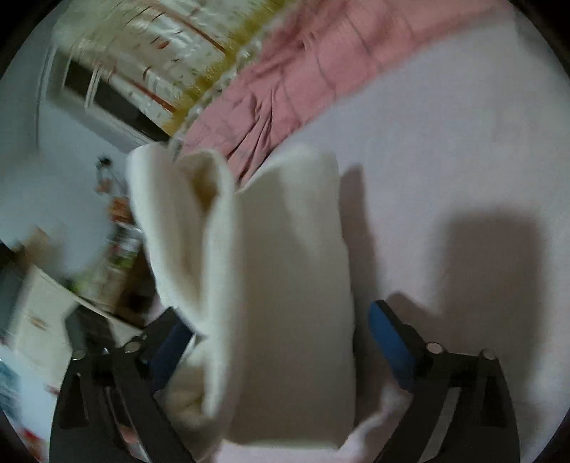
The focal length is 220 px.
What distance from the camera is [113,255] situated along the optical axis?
1.190m

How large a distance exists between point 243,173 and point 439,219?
49.2 cm

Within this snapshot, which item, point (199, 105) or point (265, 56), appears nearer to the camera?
point (265, 56)

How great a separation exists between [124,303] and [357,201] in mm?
1434

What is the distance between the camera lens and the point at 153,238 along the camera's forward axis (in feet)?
0.267

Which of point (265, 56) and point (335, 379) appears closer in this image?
point (335, 379)

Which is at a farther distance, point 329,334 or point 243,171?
point 243,171

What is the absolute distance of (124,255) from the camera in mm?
1236

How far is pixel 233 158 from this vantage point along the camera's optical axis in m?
0.534

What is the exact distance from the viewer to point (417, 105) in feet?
0.600

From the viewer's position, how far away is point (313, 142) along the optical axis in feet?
1.156

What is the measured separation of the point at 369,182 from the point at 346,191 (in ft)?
0.096

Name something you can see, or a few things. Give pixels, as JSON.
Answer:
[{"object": "cream garment", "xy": [285, 285]}]

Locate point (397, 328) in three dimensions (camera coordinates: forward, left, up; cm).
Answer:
(8.2, -5.0, -3.9)

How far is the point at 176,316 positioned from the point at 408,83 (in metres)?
0.360

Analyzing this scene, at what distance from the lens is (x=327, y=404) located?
9.0 centimetres

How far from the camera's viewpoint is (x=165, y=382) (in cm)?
6.7

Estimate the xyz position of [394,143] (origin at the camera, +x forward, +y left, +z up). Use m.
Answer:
(0.191, -0.115, 0.100)
